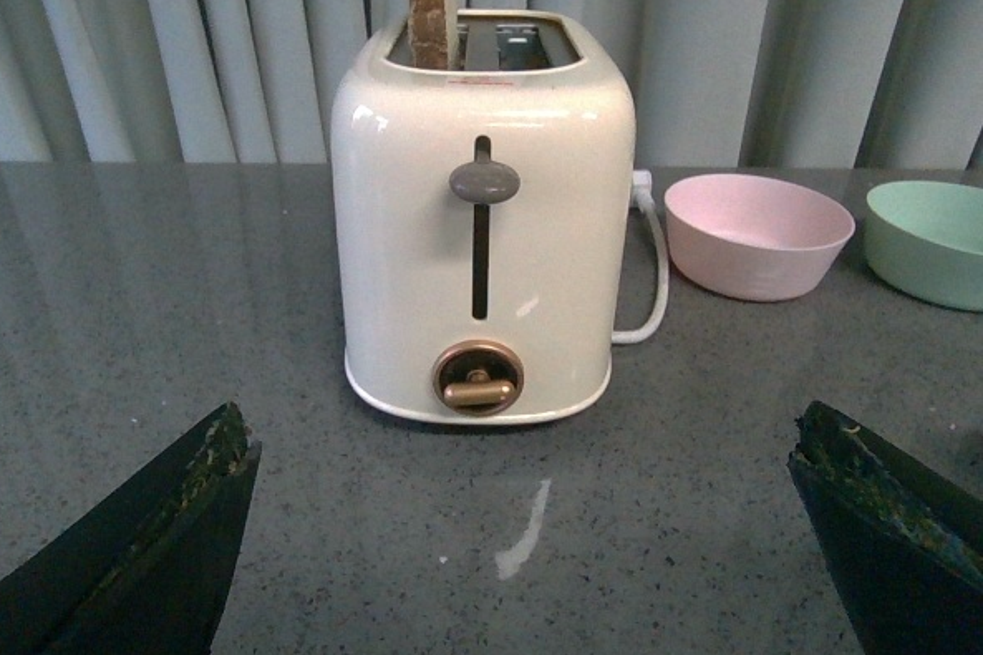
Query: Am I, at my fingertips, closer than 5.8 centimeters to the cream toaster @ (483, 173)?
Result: No
